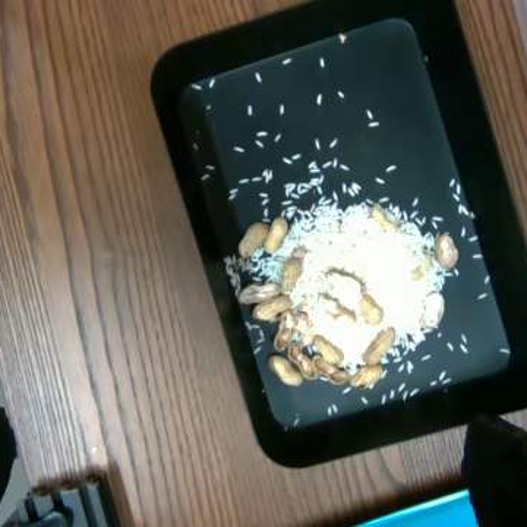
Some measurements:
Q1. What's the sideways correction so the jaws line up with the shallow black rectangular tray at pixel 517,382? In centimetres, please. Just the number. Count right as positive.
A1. 18.3

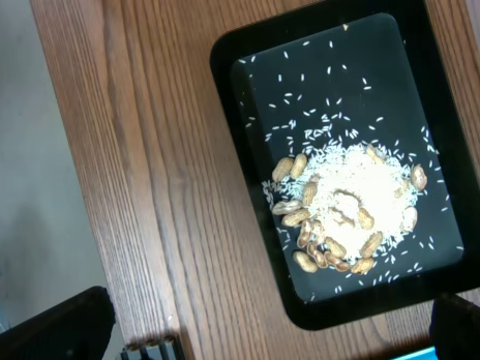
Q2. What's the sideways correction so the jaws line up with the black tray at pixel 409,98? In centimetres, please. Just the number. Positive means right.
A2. 12.9

